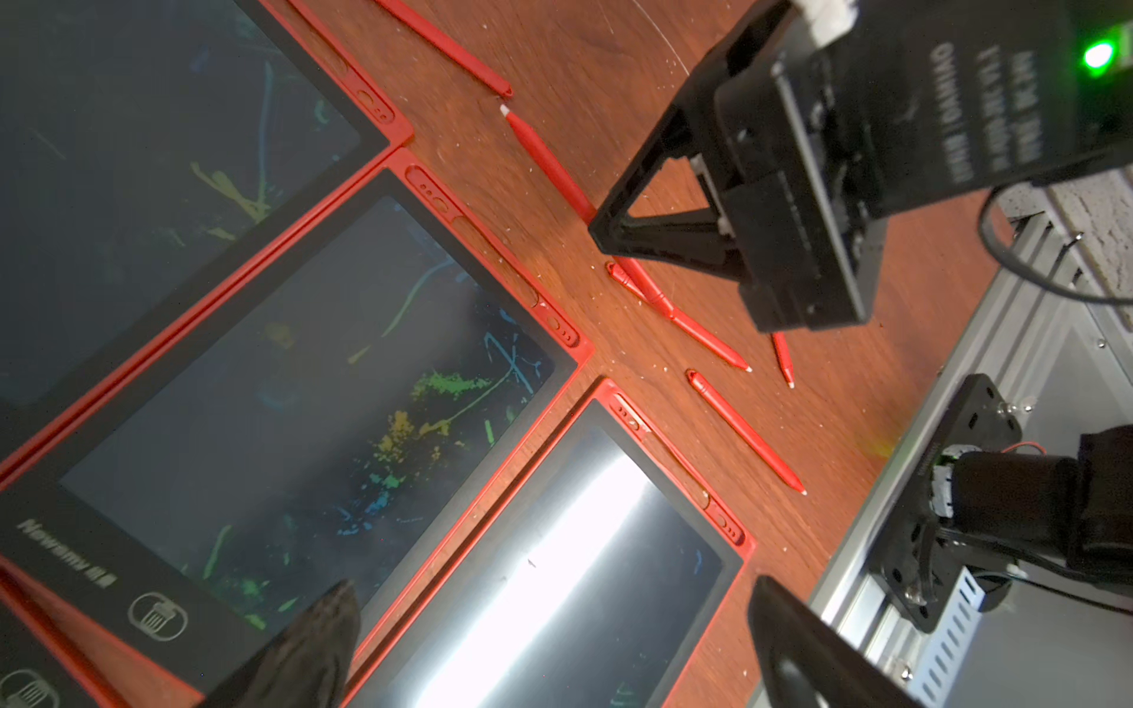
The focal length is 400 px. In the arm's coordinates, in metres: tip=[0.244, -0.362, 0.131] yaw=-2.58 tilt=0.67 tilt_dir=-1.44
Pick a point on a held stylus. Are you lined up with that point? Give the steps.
Held stylus: at (546, 159)
Spot straight below the gripper: (489, 500)
Error right in the image ≈ 0.027 m
Error up in the image ≈ 0.177 m
Image right, in the arm's axes = (cos(yaw), sin(yaw)) = (cos(-2.58), sin(-2.58)) = (-0.846, -0.533)
Image up, in the arm's axes = (-sin(yaw), cos(yaw)) = (0.533, -0.846)
Move = error right × image right + error up × image up = 0.027 × (-0.846, -0.533) + 0.177 × (0.533, -0.846) = (0.071, -0.164) m
New position = tip + move = (0.244, -0.362) + (0.071, -0.164) = (0.315, -0.526) m
Distance to move = √(0.071² + (-0.164)²) = 0.179 m
Lined up (within 0.02 m)? 0.179 ≥ 0.02, so no
